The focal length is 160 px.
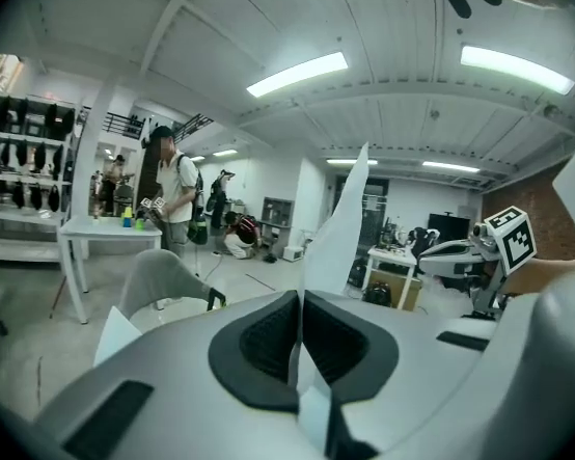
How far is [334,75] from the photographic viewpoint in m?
1.362

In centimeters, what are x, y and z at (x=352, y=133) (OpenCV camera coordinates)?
(132.9, -196.7, 272.0)

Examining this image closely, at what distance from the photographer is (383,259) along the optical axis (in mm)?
1689

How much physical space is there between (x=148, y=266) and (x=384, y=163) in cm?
484.7

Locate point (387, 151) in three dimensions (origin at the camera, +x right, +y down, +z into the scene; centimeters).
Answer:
(227.8, -176.5, 292.1)

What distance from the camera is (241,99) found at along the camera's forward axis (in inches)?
83.88

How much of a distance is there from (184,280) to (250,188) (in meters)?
3.802

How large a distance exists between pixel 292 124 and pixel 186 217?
274.2 cm

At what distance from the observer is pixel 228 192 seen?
15.493 feet

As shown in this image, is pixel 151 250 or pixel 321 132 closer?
pixel 151 250

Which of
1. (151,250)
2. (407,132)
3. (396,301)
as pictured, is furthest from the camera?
(407,132)

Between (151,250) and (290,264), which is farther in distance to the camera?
(290,264)

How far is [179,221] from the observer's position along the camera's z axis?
1307 millimetres

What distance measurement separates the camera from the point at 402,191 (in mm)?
4147

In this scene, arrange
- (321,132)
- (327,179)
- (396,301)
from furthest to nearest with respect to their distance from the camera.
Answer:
1. (327,179)
2. (321,132)
3. (396,301)

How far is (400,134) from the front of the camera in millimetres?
2240

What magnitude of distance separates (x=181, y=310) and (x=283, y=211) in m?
2.835

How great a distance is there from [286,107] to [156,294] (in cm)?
276.7

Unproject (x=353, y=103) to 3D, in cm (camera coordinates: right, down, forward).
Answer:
(99.8, -191.2, 183.5)

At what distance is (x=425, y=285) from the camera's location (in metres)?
2.700

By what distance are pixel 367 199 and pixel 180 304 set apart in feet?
18.291

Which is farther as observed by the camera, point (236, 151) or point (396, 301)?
point (236, 151)

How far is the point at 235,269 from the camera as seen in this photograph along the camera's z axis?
2514 millimetres
